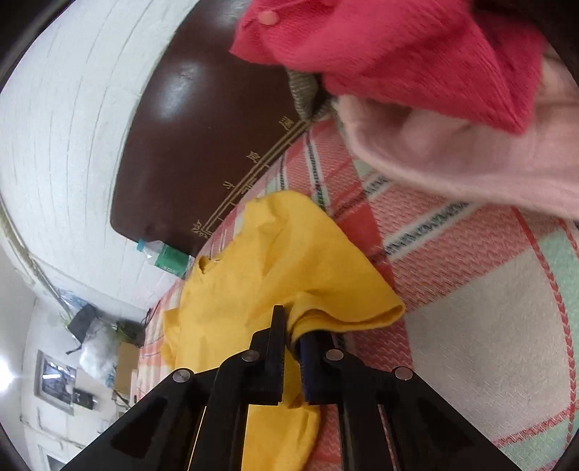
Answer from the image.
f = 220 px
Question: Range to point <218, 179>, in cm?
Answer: Roughly 34.5 centimetres from the viewpoint.

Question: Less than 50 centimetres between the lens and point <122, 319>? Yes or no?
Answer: No.

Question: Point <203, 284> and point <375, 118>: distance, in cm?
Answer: It comes to 29.8 centimetres.

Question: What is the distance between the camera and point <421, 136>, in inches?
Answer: That's 3.6 inches.

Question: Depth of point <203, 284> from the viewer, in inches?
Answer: Looks like 12.2 inches.

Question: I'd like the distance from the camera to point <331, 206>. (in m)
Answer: That's 0.176 metres.

